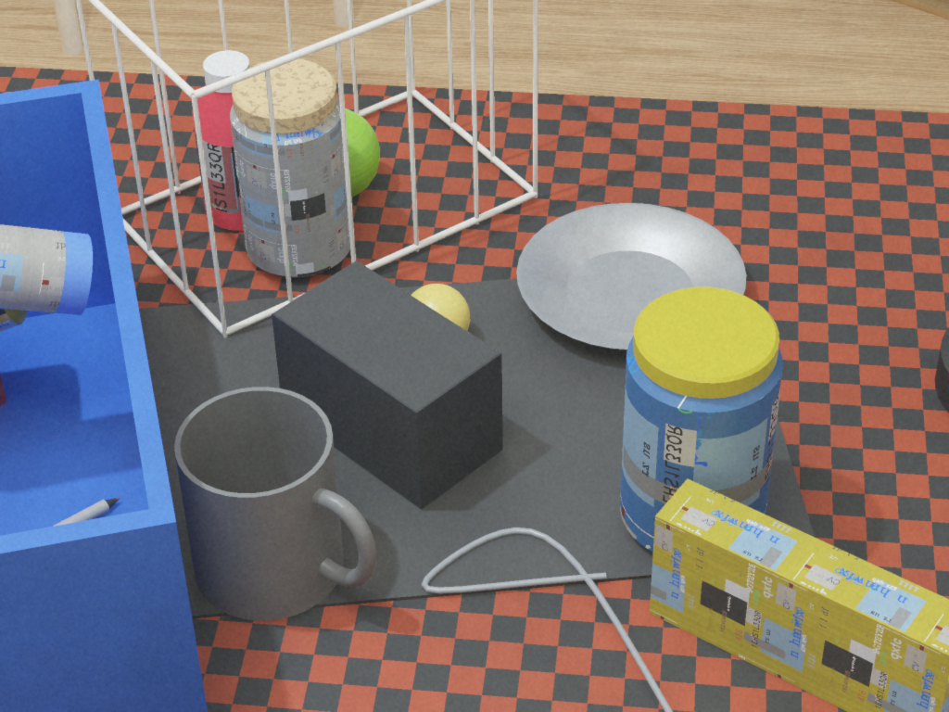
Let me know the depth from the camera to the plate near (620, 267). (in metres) 1.36 m.
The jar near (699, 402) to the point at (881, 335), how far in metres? approx 0.27 m
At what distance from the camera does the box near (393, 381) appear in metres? Its depth is about 1.17 m.
